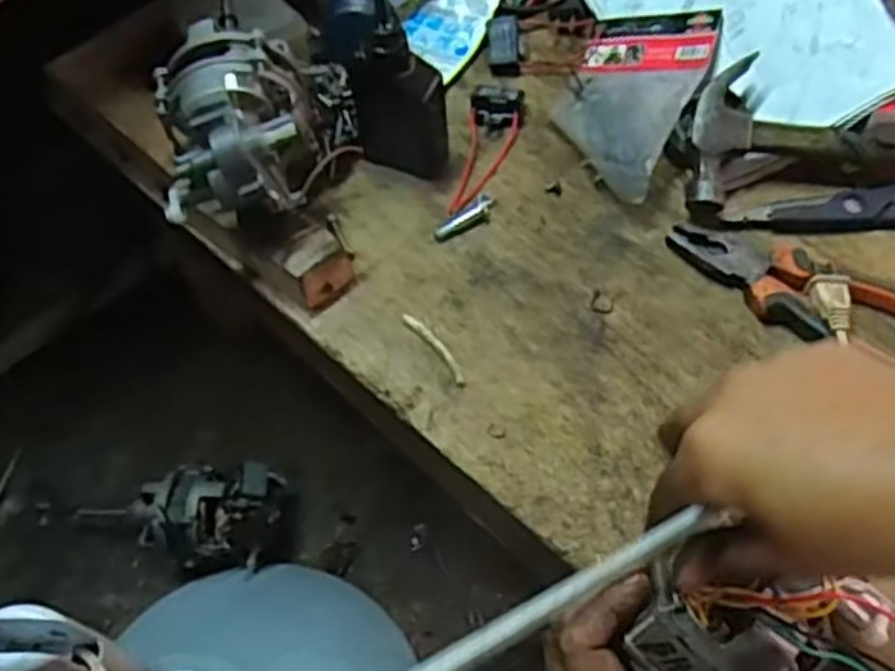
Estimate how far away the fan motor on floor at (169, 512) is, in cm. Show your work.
Edge pixels: (71, 517), (289, 486)
Physical size: about 20.1 cm
Size in the image = sqrt((289 - 71)^2 + (517 - 486)^2) = 220 px
Focal length: about 880 px
Depth = focal length * physical size / size in the image = 880 * 20.1 / 220 = 80.4 cm
